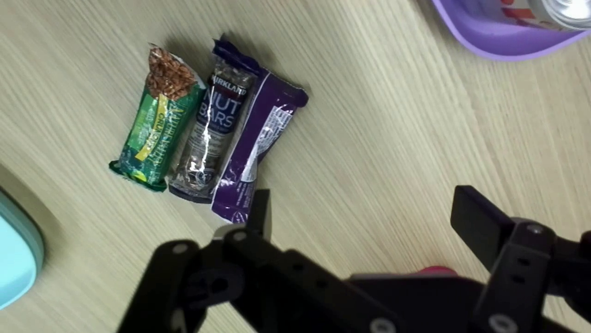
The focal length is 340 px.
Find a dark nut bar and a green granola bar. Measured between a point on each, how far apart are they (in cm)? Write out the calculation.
Dark nut bar: at (214, 124), depth ≈ 28.2 cm
Green granola bar: at (154, 133), depth ≈ 28.2 cm
Difference across the image ≈ 5.1 cm
Depth difference = 28.2 - 28.2 = 0.0 cm
Distance = sqrt(difference across the image^2 + depth difference^2) = sqrt(5.1^2 + 0.0^2) = 5.1 cm
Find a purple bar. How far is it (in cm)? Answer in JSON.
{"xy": [261, 138], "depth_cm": 28.7}
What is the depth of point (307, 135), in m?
0.306
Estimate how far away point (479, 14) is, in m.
0.256
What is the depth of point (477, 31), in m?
0.261
